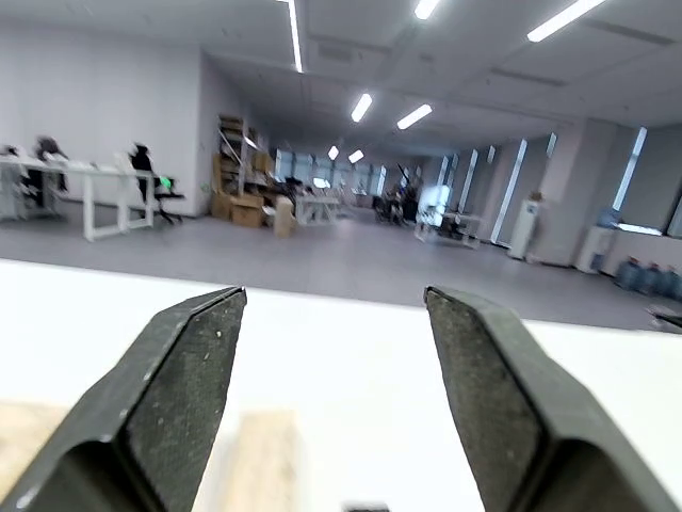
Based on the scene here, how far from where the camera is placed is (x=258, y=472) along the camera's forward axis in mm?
162

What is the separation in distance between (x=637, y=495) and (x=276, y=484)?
15.4cm

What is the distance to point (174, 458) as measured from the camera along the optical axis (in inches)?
2.46

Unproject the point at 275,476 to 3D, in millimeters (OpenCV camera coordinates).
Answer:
(-31, 100, 162)

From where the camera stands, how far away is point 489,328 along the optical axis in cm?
6.6

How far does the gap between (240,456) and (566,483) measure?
161mm

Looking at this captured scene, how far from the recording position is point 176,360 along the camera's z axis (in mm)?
64

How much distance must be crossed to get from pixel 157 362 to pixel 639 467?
7.6 cm

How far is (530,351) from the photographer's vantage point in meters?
0.061

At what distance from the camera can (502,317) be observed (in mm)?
69

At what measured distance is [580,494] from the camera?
47 millimetres

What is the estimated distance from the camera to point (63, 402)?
0.727ft

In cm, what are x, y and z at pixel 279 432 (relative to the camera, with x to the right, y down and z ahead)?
(-3.5, 9.3, 19.3)

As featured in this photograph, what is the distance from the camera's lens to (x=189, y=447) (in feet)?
0.223

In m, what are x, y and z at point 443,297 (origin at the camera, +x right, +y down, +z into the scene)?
(0.029, 0.006, 0.087)

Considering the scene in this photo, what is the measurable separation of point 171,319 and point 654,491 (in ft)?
0.276
